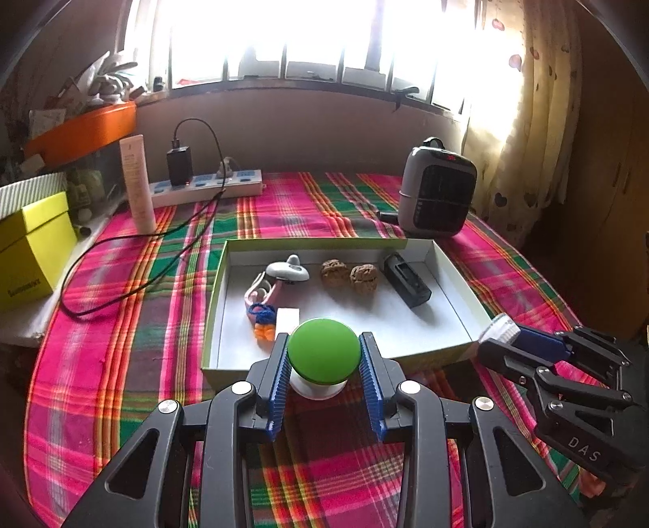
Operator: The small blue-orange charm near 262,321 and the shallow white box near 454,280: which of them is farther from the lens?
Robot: the shallow white box
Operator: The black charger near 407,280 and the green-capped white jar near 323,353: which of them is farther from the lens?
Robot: the black charger
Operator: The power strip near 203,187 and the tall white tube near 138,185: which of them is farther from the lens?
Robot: the power strip
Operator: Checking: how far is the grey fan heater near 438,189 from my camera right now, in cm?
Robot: approx. 30.5cm
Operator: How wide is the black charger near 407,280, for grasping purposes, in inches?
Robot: approx. 1.1in
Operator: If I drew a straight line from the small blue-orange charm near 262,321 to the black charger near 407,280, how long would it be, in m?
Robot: approx. 0.148m
